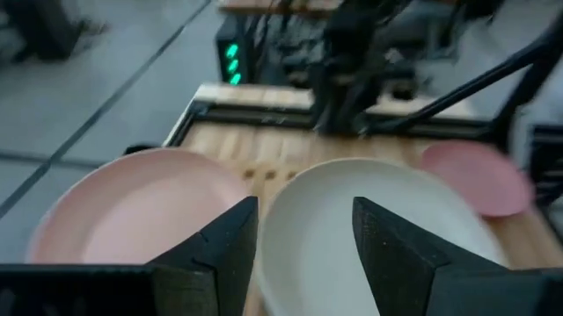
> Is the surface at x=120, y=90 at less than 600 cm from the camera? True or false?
True
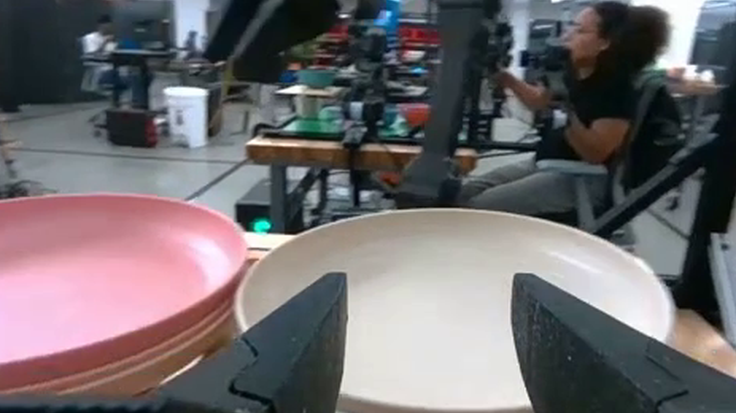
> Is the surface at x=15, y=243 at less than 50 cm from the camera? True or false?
True
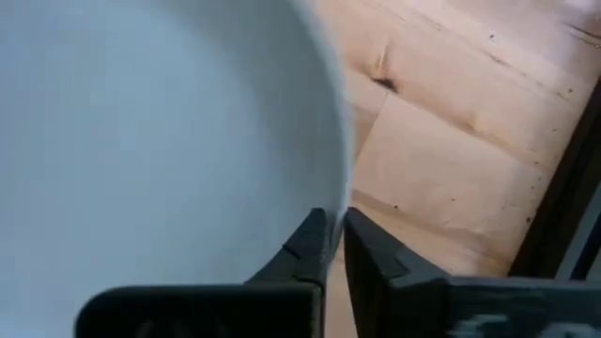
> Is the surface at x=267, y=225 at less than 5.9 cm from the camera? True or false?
False
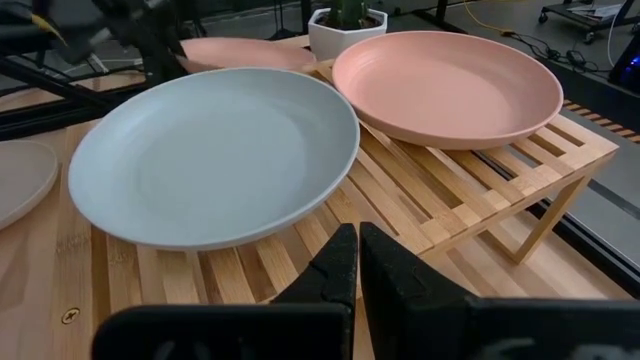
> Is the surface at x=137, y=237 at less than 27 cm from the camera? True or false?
True
